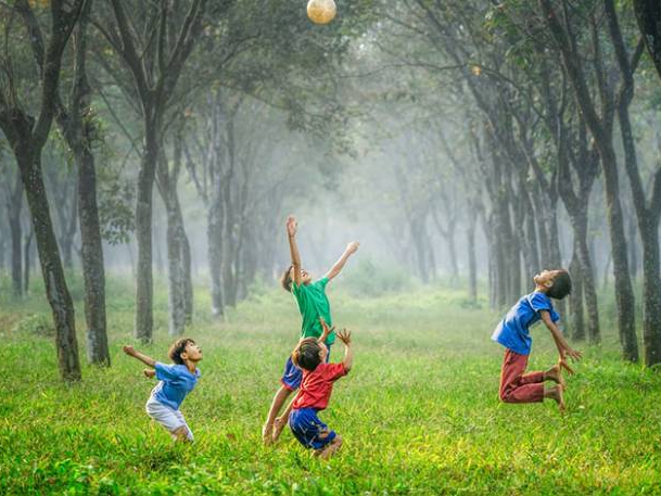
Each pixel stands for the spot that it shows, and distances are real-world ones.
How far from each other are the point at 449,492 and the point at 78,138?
1420 centimetres

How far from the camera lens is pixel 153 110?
28336mm

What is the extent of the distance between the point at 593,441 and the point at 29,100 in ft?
83.2

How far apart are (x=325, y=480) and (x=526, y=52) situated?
17.2 meters

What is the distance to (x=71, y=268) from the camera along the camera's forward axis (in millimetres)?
56349

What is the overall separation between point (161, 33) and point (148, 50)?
3576 millimetres

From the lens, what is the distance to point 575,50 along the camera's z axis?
24707 millimetres

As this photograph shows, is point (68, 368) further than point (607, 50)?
No

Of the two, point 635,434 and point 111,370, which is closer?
point 635,434

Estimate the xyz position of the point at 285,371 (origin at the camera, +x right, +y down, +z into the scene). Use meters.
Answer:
(-0.47, 1.31, 15.09)

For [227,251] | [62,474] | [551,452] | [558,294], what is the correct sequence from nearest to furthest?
[62,474] → [551,452] → [558,294] → [227,251]

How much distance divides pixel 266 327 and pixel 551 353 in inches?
616

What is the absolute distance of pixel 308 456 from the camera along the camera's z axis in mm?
12720

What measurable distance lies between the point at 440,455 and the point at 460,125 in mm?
50495

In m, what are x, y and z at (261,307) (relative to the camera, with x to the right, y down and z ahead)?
(-3.03, 2.60, 62.27)

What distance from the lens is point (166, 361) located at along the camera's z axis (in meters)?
25.9

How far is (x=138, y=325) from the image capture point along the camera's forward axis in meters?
31.5

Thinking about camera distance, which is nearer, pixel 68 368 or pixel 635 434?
pixel 635 434

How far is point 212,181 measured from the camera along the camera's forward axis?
161 ft

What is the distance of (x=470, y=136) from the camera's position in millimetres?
53061

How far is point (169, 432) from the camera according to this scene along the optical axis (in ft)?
44.8

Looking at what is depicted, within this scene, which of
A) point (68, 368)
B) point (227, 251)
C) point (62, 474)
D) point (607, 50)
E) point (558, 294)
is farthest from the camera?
point (227, 251)

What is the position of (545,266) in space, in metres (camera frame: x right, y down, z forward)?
(5.80, 0.50, 38.49)
